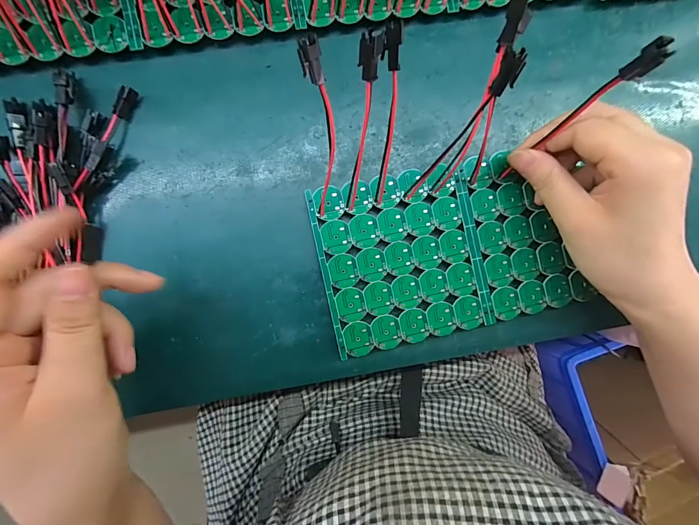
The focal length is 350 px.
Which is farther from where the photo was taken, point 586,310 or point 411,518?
point 586,310

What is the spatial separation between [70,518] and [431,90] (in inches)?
11.63

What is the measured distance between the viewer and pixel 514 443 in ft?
1.023

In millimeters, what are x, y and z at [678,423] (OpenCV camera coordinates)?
(226, 110, 241)

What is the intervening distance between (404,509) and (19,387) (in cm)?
17.4

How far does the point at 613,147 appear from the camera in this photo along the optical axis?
0.576ft

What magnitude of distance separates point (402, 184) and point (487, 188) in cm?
5.7

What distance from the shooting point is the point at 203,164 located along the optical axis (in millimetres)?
225

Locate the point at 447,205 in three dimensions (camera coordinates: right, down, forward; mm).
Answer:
(64, -37, 231)

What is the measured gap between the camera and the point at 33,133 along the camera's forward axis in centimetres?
20.1

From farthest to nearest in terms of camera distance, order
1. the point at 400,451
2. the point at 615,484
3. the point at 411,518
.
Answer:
the point at 615,484 > the point at 400,451 > the point at 411,518

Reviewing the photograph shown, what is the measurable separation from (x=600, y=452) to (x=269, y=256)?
0.888 meters

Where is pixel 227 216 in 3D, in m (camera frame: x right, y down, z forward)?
(-0.079, -0.029, 0.228)

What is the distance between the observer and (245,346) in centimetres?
22.6

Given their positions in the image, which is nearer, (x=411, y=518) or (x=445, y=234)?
(x=411, y=518)

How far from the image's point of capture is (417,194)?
0.753 feet

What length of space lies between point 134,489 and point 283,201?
179mm

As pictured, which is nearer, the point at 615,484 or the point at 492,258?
the point at 492,258

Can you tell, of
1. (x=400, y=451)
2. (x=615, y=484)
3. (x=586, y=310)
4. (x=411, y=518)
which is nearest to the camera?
(x=411, y=518)

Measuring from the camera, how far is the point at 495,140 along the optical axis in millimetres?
242

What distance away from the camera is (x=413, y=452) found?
21.2cm

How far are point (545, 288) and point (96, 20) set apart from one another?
328 millimetres

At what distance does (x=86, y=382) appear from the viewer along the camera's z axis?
0.482ft
